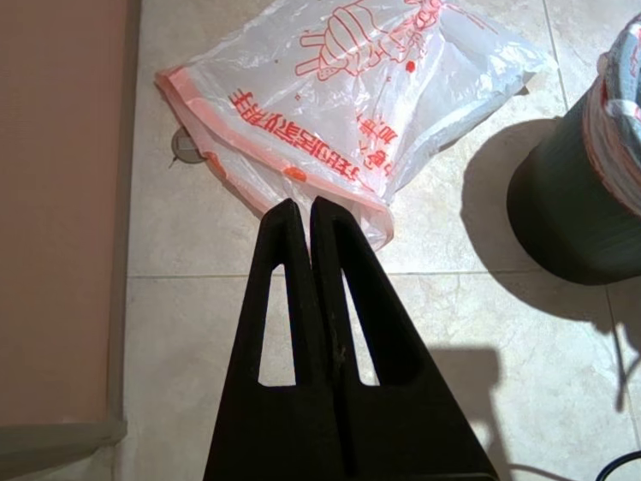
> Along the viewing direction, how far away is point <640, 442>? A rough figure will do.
It's about 27 inches away.
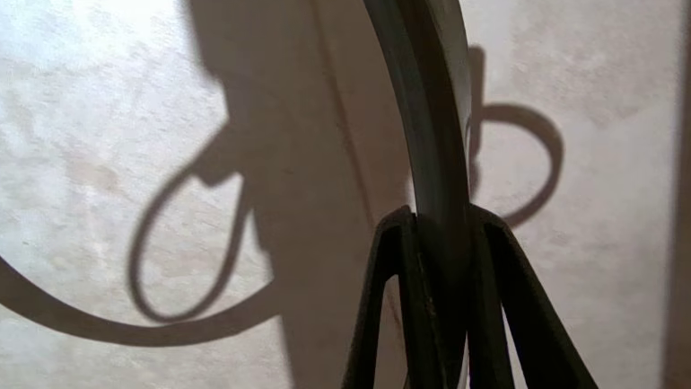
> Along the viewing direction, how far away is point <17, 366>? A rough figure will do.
It's about 13 inches away.
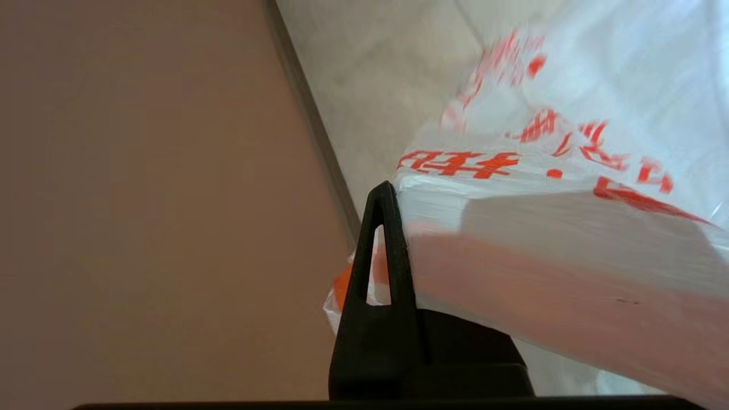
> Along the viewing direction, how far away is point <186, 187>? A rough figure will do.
It's about 16 inches away.
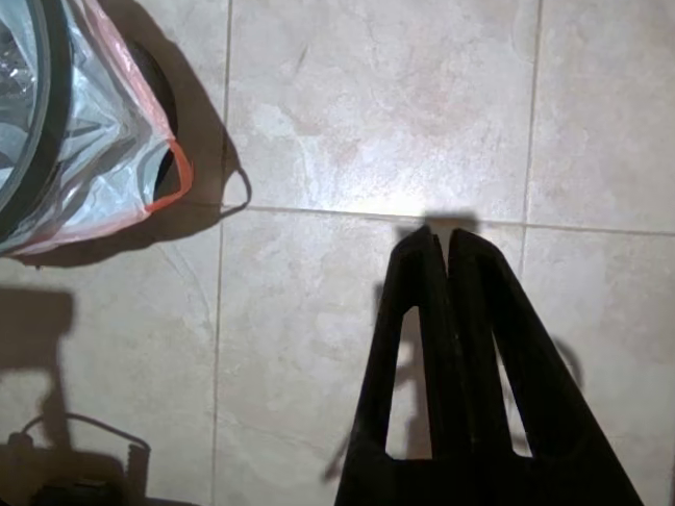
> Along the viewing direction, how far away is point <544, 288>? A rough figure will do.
It's about 26 inches away.
